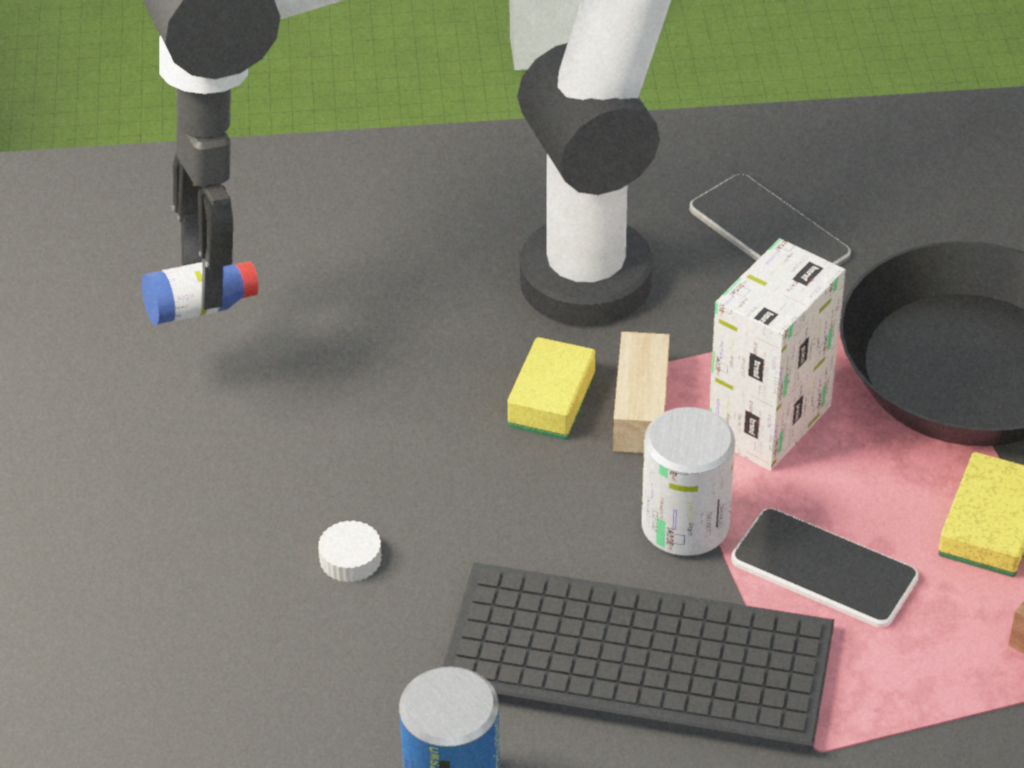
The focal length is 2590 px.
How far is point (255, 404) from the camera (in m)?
2.306
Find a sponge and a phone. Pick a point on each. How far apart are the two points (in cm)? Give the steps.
Sponge: pixel (551, 388), depth ≈ 226.7 cm
Phone: pixel (825, 567), depth ≈ 215.0 cm
Gap across the image ≈ 27.0 cm
Depth gap = 226.7 - 215.0 = 11.7 cm
Distance = √(gap across the image² + depth gap²) = √(27.0² + 11.7²) = 29.4 cm
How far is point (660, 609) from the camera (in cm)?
211.3
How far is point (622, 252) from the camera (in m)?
2.365
